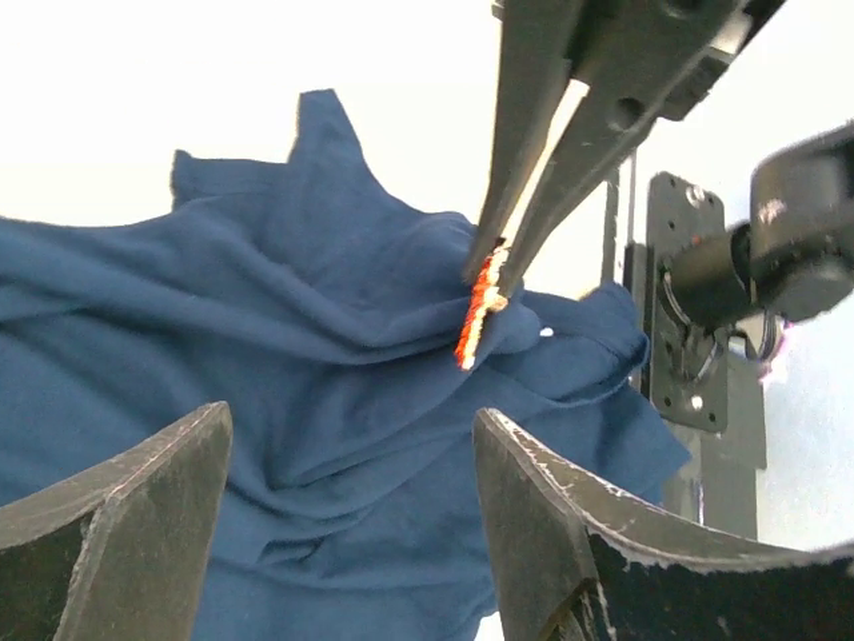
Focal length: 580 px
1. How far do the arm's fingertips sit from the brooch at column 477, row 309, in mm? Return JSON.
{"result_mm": 66}
